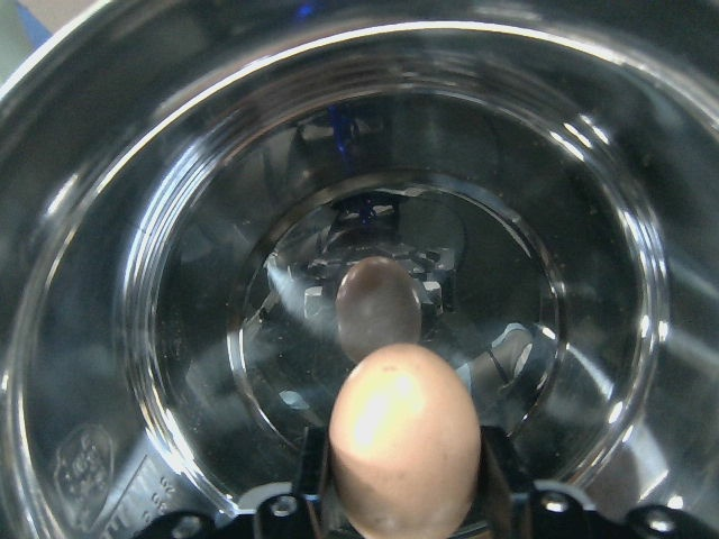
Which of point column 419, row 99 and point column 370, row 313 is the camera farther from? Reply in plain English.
Of point column 419, row 99 and point column 370, row 313, the more distant from the viewpoint is point column 370, row 313.

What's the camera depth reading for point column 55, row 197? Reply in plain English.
Point column 55, row 197 sits 117 mm from the camera.

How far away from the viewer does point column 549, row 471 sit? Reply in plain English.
Point column 549, row 471 is at a depth of 218 mm.

